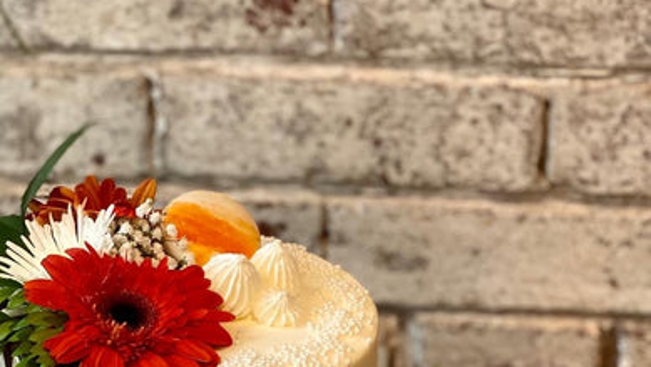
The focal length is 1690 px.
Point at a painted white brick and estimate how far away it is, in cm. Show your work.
Location: (347, 126)
Edges: (163, 116), (538, 139)
Span in pixels = sqrt((538 - 163)^2 + (139 - 116)^2) = 376 px
Actual span: about 20.8 cm
Distance from the camera = focal length * actual span / span in pixels = 1690 * 20.8 / 376 = 93.5 cm
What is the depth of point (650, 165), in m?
0.927
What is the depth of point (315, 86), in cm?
93.0
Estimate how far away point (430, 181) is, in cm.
94.4
